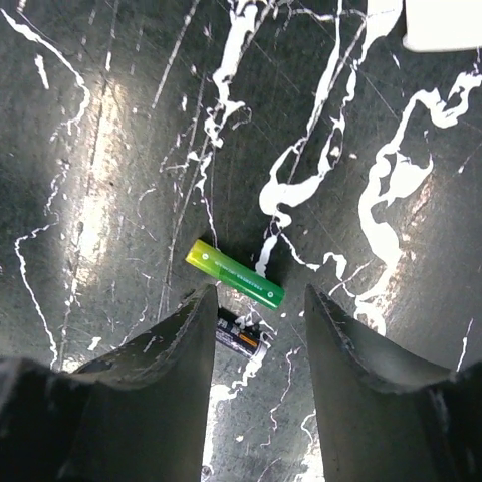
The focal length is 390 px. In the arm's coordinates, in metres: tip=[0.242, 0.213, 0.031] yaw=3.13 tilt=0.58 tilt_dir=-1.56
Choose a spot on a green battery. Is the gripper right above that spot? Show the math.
Green battery: pixel (235, 274)
Spot straight below the gripper: (263, 284)
Offset right in the picture: about -0.011 m
Offset up in the picture: about 0.004 m
Picture right, in the arm's axes = (cos(yaw), sin(yaw)) = (cos(3.13), sin(3.13)) = (-1.000, 0.012)
Picture up, in the arm's axes = (-sin(yaw), cos(yaw)) = (-0.012, -1.000)
Move = offset right * picture right + offset up * picture up = -0.011 * (-1.000, 0.012) + 0.004 * (-0.012, -1.000) = (0.011, -0.004) m
Goal = tip + move = (0.242, 0.213) + (0.011, -0.004) = (0.253, 0.209) m
Distance to move = sqrt(0.011^2 + (-0.004)^2) = 0.012 m
Lined up (within 0.02 m)? 0.012 < 0.02, so yes
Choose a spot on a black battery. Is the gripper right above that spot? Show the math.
Black battery: pixel (240, 340)
Spot straight below the gripper: (263, 284)
Offset right in the picture: about -0.010 m
Offset up in the picture: about -0.027 m
Picture right, in the arm's axes = (cos(yaw), sin(yaw)) = (cos(3.13), sin(3.13)) = (-1.000, 0.012)
Picture up, in the arm's axes = (-sin(yaw), cos(yaw)) = (-0.012, -1.000)
Move = offset right * picture right + offset up * picture up = -0.010 * (-1.000, 0.012) + (-0.027) * (-0.012, -1.000) = (0.010, 0.027) m
Goal = tip + move = (0.242, 0.213) + (0.010, 0.027) = (0.252, 0.240) m
Distance to move = sqrt(0.010^2 + 0.027^2) = 0.029 m
Lined up (within 0.02 m)? 0.029 >= 0.02, so no
